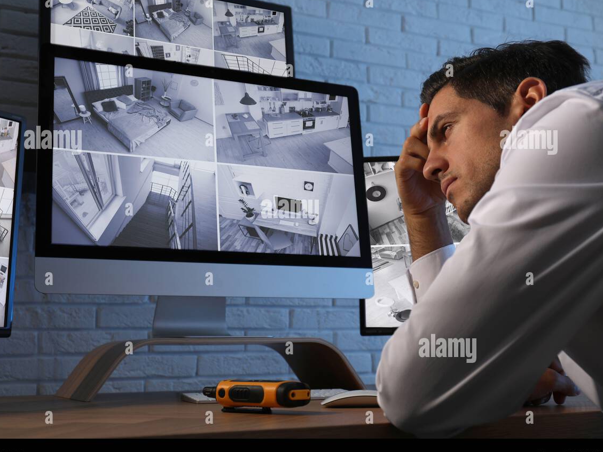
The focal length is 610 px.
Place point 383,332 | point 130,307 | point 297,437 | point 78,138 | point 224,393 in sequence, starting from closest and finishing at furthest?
point 297,437 → point 224,393 → point 78,138 → point 383,332 → point 130,307

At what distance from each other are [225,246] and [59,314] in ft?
2.47

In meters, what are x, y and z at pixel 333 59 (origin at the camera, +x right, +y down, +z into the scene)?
(0.11, -0.57, 2.13)

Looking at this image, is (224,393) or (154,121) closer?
(224,393)

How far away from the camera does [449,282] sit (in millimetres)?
640

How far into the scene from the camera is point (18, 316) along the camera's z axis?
5.28ft

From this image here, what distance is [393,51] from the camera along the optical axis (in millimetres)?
2248

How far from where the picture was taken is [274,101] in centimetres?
130

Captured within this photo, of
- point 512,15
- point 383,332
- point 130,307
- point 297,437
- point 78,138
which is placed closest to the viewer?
point 297,437

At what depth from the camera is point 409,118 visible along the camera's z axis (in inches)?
88.4

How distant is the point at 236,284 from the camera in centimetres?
114

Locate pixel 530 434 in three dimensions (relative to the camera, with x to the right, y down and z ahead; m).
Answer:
(0.28, 0.25, 0.75)

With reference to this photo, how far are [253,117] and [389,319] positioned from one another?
57 centimetres

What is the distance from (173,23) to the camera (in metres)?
1.77

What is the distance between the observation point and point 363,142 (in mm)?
2167

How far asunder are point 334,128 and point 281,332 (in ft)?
2.65

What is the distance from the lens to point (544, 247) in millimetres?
619

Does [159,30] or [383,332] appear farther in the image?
[159,30]

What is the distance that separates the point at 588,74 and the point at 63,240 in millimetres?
977

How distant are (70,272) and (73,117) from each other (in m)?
0.29

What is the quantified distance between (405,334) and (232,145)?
0.67 m

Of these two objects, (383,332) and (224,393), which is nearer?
(224,393)

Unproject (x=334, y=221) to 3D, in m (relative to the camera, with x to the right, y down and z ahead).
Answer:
(0.07, -0.01, 1.28)
